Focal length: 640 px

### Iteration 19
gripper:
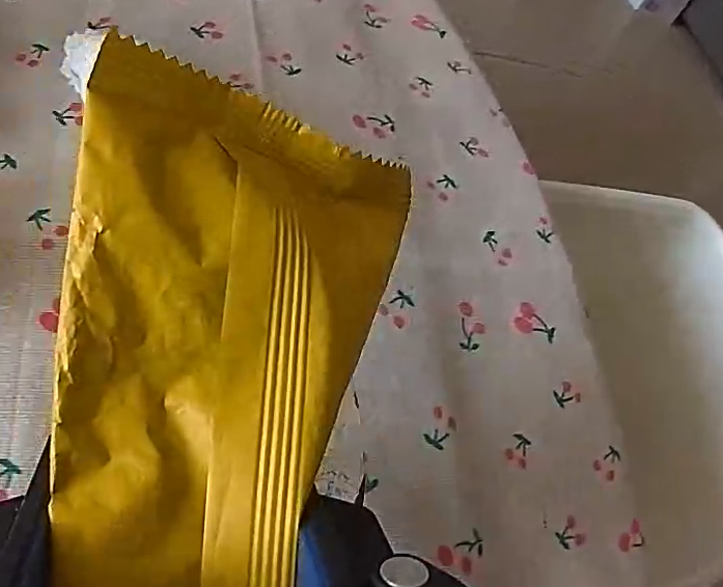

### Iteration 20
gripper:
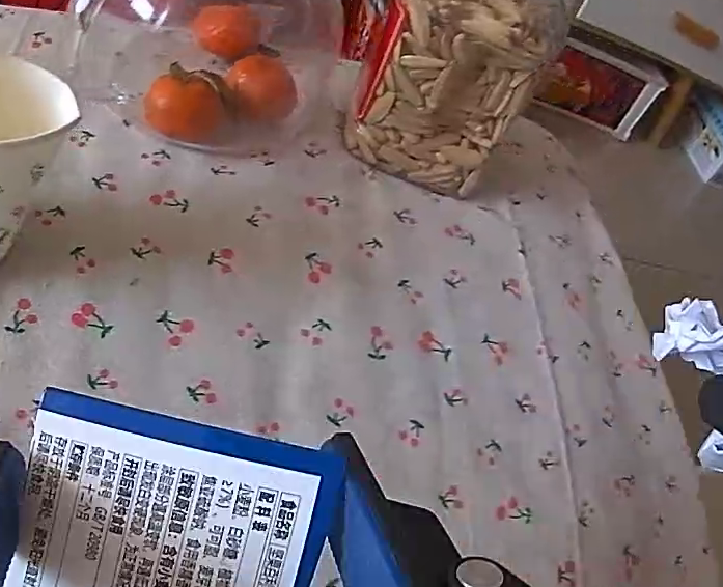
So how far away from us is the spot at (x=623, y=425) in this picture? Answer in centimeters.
approx. 32.8 cm

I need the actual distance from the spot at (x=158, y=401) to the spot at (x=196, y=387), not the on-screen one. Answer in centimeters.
approx. 1.7 cm

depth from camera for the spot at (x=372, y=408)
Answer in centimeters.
approx. 27.4 cm

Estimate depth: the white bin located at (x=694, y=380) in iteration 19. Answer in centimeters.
approx. 41.2 cm

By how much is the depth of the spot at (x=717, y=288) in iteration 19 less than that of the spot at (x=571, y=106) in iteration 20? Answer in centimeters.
72.9 cm

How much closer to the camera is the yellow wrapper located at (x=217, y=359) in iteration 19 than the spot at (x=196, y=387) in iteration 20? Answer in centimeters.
15.1 cm

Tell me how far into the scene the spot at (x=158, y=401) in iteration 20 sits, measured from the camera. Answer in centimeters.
approx. 23.9 cm

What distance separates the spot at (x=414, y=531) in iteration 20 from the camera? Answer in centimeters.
approx. 8.9 cm

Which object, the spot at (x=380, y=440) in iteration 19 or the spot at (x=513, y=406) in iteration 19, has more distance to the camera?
the spot at (x=513, y=406) in iteration 19

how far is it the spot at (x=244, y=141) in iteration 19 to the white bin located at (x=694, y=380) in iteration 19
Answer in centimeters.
approx. 41.2 cm

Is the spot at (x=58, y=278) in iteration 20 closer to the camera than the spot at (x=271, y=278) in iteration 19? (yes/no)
no

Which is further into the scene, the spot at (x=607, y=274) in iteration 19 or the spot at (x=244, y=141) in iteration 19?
the spot at (x=607, y=274) in iteration 19

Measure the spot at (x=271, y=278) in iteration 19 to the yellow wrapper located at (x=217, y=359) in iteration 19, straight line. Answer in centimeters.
approx. 1.5 cm

